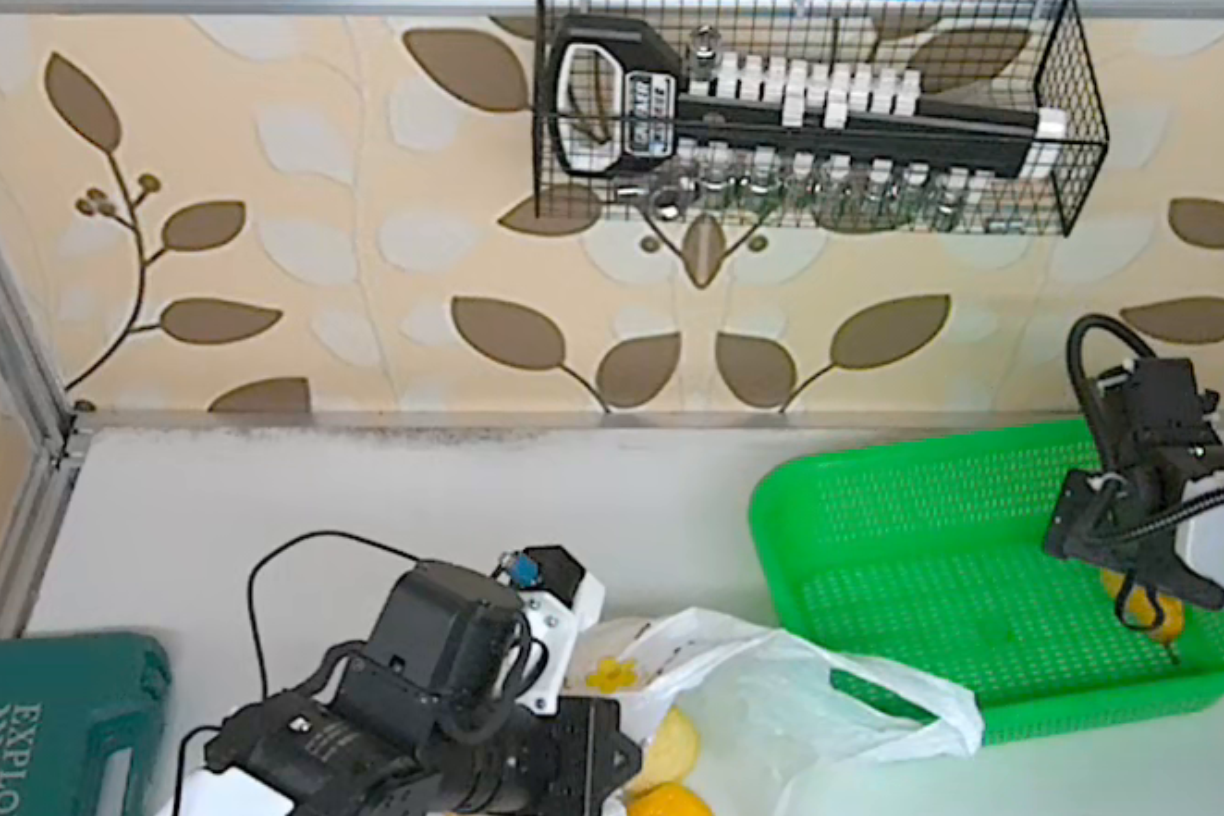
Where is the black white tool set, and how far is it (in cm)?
(629, 97), 85.5 cm
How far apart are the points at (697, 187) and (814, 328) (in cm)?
32.2
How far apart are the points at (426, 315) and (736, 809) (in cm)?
51.3
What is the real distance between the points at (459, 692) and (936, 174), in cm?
48.7
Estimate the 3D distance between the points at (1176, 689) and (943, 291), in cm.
39.7
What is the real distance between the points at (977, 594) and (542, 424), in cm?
41.5
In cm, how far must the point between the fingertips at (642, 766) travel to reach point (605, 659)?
9.7
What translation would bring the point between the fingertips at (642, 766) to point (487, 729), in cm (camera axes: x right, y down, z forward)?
-7.7, -4.1, -15.5
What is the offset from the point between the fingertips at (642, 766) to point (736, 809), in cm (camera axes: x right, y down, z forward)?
7.1, 5.7, 17.1
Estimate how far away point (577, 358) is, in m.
1.227
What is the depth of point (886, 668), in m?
0.845
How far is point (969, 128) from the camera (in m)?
0.840
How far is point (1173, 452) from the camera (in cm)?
81.9
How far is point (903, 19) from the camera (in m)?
0.940
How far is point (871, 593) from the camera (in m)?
1.113
